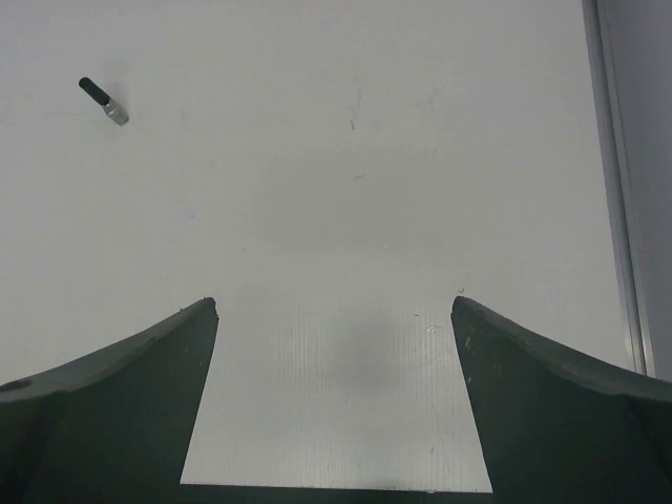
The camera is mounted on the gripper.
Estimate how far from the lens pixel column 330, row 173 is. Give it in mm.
About 495 mm.
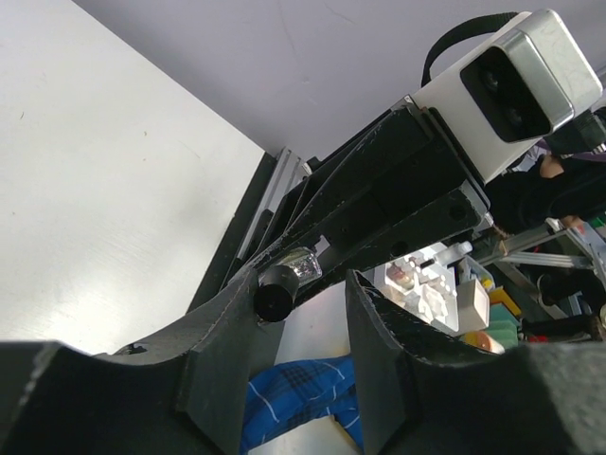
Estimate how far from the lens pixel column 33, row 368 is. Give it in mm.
About 33 mm.
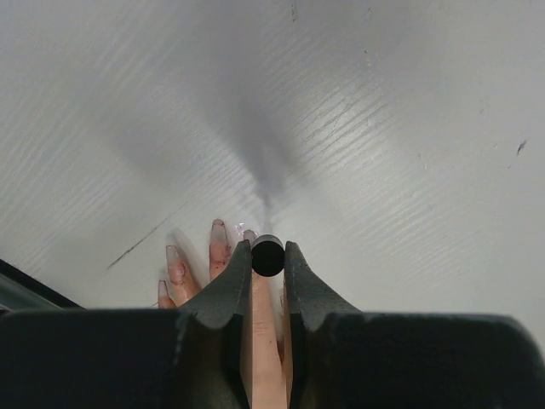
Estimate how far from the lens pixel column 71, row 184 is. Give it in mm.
About 172 mm.
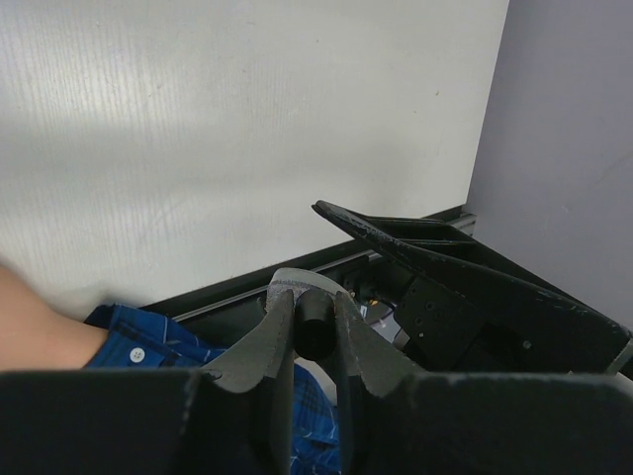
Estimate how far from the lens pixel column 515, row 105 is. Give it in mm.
About 722 mm.
